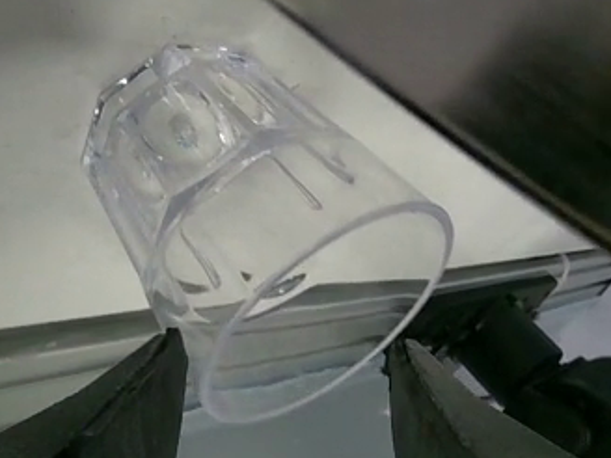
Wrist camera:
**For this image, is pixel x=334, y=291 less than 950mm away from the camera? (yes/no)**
yes

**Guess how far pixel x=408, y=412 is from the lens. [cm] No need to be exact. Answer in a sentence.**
In camera coordinates, pixel x=408, y=412 has a depth of 12cm.

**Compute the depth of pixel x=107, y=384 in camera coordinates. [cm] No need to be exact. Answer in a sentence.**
From where the picture was taken, pixel x=107, y=384 is about 11cm away.

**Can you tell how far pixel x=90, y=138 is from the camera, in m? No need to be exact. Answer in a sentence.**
Pixel x=90, y=138 has a depth from the camera of 0.22m.

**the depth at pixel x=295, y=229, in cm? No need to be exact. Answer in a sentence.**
From where the picture was taken, pixel x=295, y=229 is about 17cm away.

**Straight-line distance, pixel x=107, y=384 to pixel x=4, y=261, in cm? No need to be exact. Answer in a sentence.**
Measured point to point, pixel x=107, y=384 and pixel x=4, y=261 are 14cm apart.

